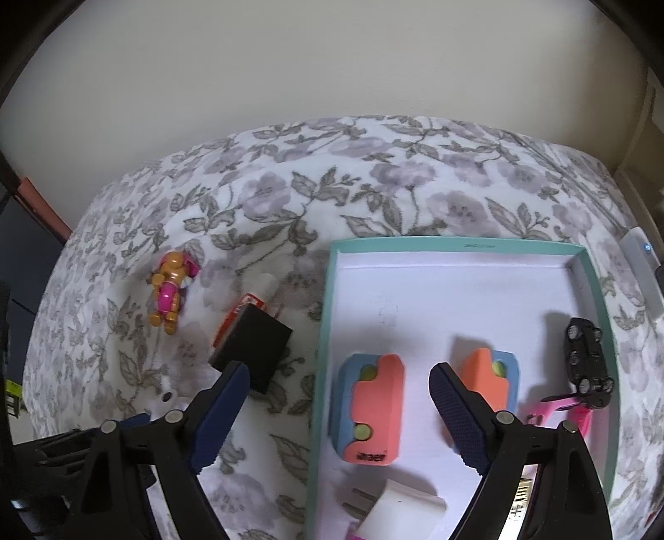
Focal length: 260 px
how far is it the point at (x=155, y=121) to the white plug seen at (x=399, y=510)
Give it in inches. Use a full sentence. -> A straight line from the point at (x=155, y=121) to the white plug seen at (x=399, y=510) would be 27.2 in long.
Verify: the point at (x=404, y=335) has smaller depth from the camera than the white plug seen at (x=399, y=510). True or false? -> false
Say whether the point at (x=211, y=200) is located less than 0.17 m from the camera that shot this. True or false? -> false
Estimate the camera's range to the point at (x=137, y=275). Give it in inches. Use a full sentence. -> The range from the camera to the point at (x=137, y=275) is 10.4 in.
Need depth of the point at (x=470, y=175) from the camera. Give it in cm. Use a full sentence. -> From where the picture was taken, the point at (x=470, y=175) is about 24.5 cm away.
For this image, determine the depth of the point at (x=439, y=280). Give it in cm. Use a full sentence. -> Along the camera's viewing axis, the point at (x=439, y=280) is 18.7 cm out.
